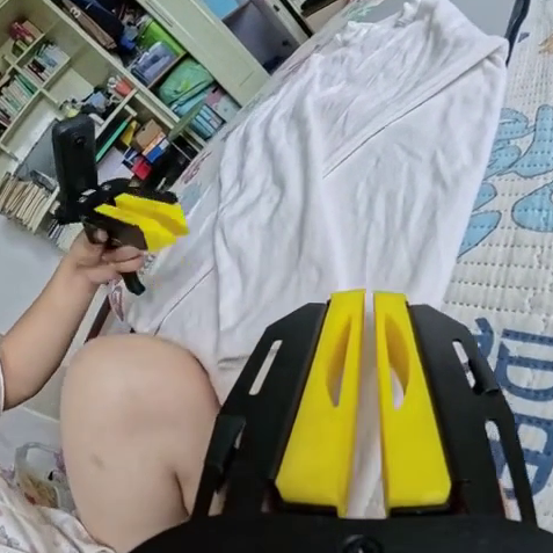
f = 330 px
**Question:** what is distance of pixel (319, 263) to the camera
Tell me briefly.
**Answer:** Maybe 37.8 cm.

**Question:** Would you say pixel (204, 172) lies more than 50 cm from where the camera is? Write 1 for yes and 0 for no.
**Answer:** 1

**Question:** What depth would a depth sensor at the camera report for pixel (544, 208)? Tell me briefly.
**Answer:** Looks like 23.7 cm.

**Question:** Of pixel (252, 17) and pixel (273, 140), which one is farther from the camera? Answer in a sentence.
**Answer:** Pixel (252, 17) is further away.

**Question:** What is the depth value of pixel (248, 80)? Tell me briefly.
**Answer:** About 375.9 cm from the camera.

**Question:** distance pixel (273, 140) and pixel (204, 172)
Tell me briefly.
**Answer:** Somewhere around 59.0 cm.

**Question:** Give me the range from the camera to pixel (172, 429). Tell me briefly.
**Answer:** Looks like 39.2 cm.

